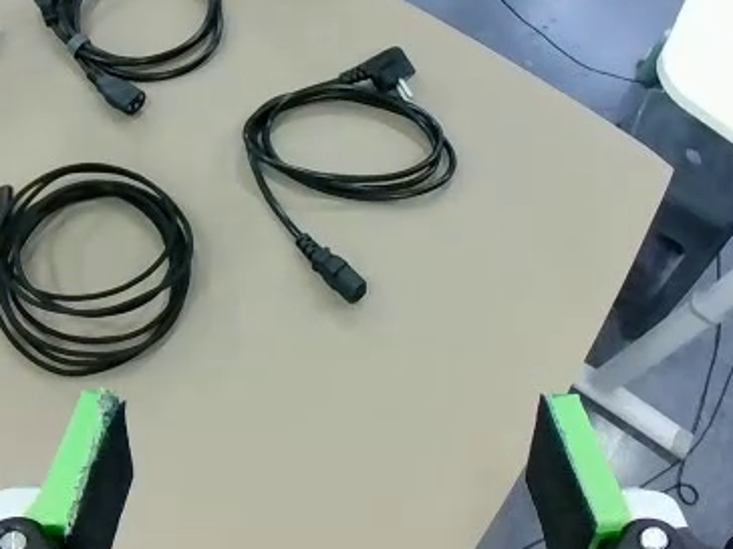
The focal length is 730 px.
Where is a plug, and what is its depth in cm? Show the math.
Pixel: (331, 266)
Edge pixels: (297, 239), (362, 296)
Apparent size = sqrt((362 - 297)^2 + (296 - 239)^2) = 86 px
True size: about 6.3 cm
Depth = focal length * true size / apparent size = 730 * 6.3 / 86 = 53.5 cm
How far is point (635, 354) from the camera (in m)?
1.163
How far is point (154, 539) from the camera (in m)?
0.436
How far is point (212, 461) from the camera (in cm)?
46.5
